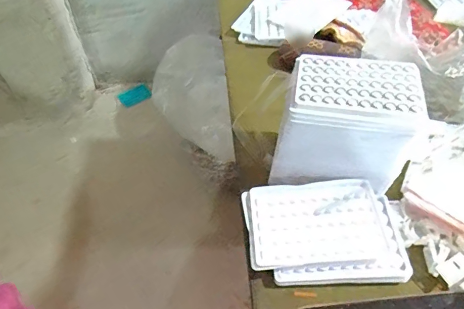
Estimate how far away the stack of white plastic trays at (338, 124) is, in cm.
44.3
